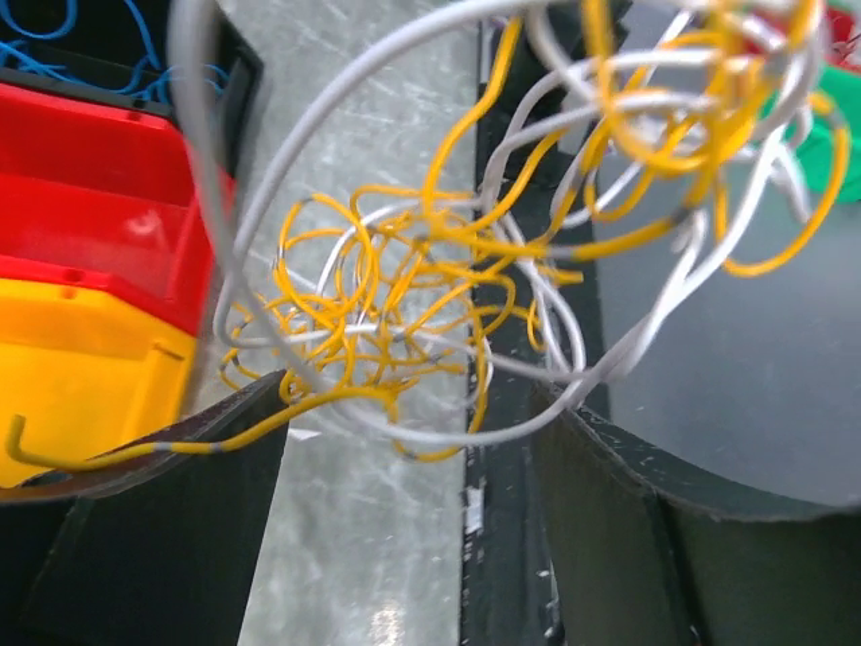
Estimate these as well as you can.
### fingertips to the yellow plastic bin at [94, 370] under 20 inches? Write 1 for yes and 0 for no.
1

